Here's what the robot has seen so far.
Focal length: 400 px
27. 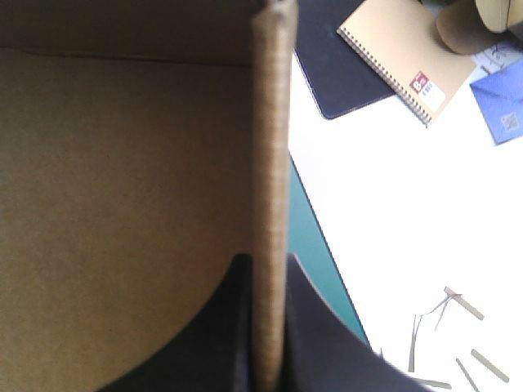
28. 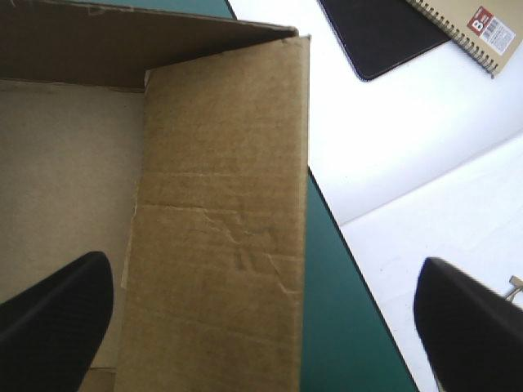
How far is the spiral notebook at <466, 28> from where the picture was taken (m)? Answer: About 0.438 metres
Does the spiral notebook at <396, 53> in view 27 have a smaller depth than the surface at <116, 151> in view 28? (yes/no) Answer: No
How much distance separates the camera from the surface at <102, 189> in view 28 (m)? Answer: About 0.268 metres
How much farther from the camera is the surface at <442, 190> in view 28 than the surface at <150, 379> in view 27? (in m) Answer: 0.305 metres
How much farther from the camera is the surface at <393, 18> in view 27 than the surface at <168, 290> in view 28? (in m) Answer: 0.246 metres
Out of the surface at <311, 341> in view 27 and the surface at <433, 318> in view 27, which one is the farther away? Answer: The surface at <433, 318> in view 27
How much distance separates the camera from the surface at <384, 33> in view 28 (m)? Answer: About 0.435 metres
